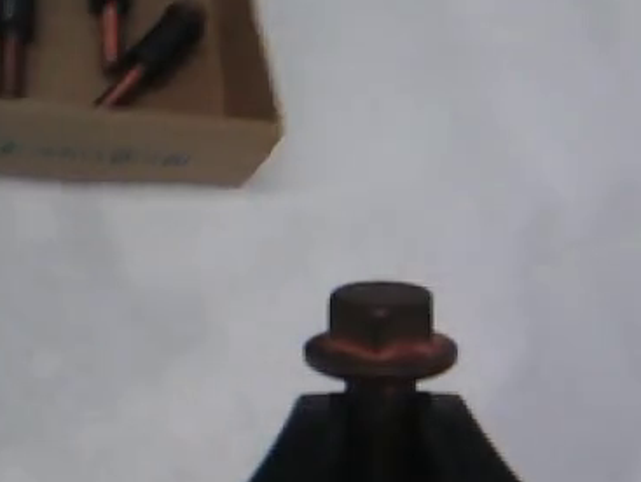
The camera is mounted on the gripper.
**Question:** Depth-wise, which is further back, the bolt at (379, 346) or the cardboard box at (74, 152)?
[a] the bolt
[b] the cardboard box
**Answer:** [b] the cardboard box

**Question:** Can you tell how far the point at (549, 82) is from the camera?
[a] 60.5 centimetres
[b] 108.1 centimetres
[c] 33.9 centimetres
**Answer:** [a] 60.5 centimetres

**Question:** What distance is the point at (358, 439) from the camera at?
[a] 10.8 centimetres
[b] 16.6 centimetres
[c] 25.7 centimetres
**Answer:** [a] 10.8 centimetres

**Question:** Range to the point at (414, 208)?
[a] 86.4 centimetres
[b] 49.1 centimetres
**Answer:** [b] 49.1 centimetres

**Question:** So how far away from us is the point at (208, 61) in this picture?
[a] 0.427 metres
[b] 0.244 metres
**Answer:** [a] 0.427 metres

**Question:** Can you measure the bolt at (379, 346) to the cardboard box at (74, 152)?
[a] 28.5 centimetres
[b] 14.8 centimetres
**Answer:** [a] 28.5 centimetres

